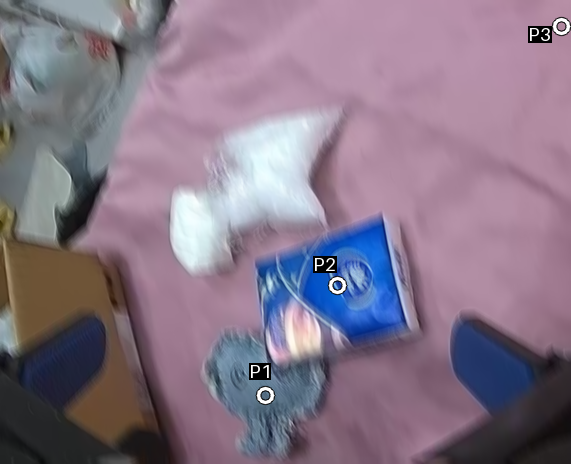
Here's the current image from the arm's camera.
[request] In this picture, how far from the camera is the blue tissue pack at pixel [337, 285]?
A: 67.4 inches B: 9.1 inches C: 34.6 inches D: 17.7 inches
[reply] B: 9.1 inches
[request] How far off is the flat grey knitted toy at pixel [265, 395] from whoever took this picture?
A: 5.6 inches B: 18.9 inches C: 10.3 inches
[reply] C: 10.3 inches
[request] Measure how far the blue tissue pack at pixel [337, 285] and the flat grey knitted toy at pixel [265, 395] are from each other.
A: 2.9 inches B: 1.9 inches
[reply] A: 2.9 inches
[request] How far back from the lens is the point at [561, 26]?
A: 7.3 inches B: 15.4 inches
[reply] A: 7.3 inches
